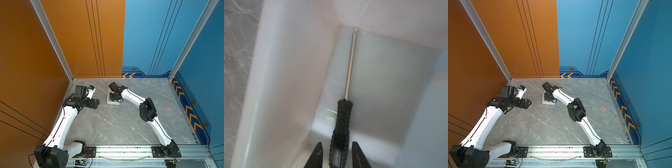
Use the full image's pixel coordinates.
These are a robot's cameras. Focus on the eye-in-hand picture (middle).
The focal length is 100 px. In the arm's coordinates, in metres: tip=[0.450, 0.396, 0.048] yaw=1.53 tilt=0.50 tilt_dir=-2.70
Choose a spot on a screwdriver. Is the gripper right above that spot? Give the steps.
Screwdriver: pixel (342, 126)
Spot straight below the gripper: (339, 141)
Offset right in the image ≈ 0.003 m
Offset up in the image ≈ 0.013 m
Image right, in the arm's axes = (cos(yaw), sin(yaw)) = (cos(1.53), sin(1.53)) = (0.041, 0.999)
Image up, in the arm's axes = (-sin(yaw), cos(yaw)) = (-0.999, 0.041)
Move = offset right × image right + offset up × image up = 0.003 × (0.041, 0.999) + 0.013 × (-0.999, 0.041) = (-0.013, 0.004) m
Goal = tip + move = (0.450, 0.396) + (-0.013, 0.004) = (0.437, 0.400) m
Distance to move = √((-0.013)² + 0.004²) = 0.014 m
Lined up (within 0.02 m)? 0.014 < 0.02, so yes
